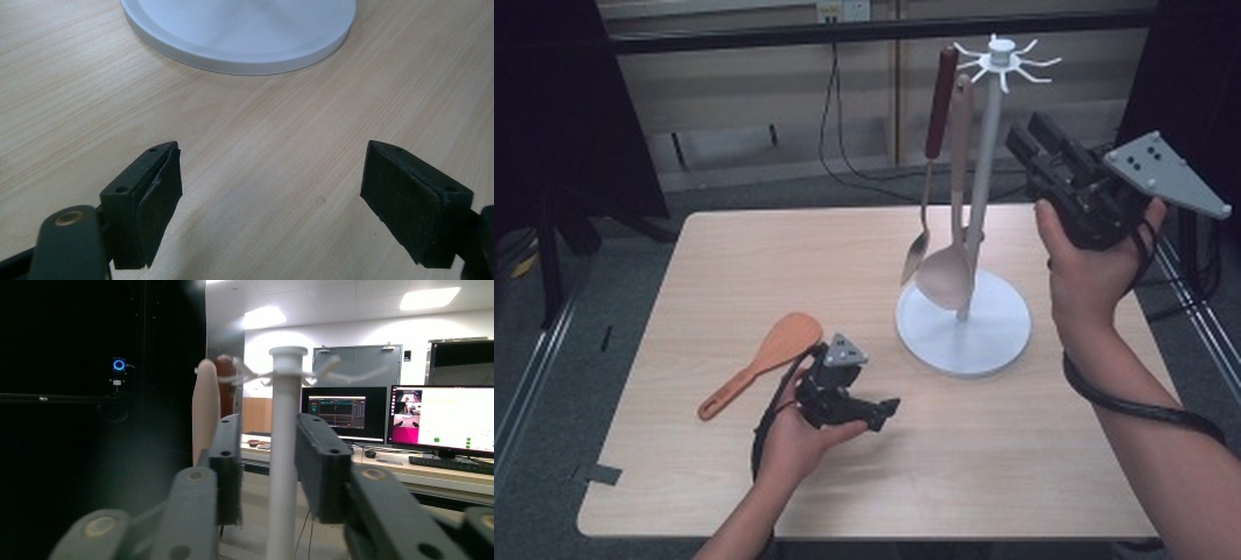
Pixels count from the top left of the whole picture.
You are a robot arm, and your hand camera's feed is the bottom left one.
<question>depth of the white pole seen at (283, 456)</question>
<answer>Roughly 15.3 centimetres.</answer>
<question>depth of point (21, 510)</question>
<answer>Roughly 111.8 centimetres.</answer>
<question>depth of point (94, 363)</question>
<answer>Roughly 134.9 centimetres.</answer>
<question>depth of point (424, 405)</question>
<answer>Roughly 139.7 centimetres.</answer>
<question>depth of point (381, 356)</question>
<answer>Roughly 373.0 centimetres.</answer>
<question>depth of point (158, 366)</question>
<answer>Roughly 148.3 centimetres.</answer>
